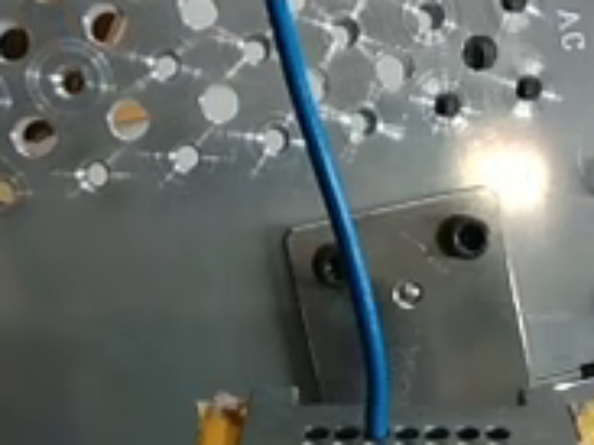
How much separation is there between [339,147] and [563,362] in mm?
75

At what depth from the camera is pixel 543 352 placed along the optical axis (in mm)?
230

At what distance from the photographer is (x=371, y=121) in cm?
22.3

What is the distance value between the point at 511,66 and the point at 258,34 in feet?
0.19

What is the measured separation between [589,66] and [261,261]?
89mm

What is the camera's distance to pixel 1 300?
217mm

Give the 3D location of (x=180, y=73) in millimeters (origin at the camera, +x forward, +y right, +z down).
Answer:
(218, -25, -32)

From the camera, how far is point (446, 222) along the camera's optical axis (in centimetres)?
22.1

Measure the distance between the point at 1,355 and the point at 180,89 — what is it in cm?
7.0

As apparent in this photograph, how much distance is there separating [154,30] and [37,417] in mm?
88

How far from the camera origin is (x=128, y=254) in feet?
0.72

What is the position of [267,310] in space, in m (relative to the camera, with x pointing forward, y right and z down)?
(0.223, -0.007, 0.020)

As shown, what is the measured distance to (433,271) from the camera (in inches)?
8.69

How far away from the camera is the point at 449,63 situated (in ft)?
0.73

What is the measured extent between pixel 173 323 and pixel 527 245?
0.276 ft

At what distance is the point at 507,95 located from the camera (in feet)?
0.74

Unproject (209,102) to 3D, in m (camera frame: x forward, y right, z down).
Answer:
(0.219, -0.019, -0.026)

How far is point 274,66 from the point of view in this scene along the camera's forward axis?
220 mm
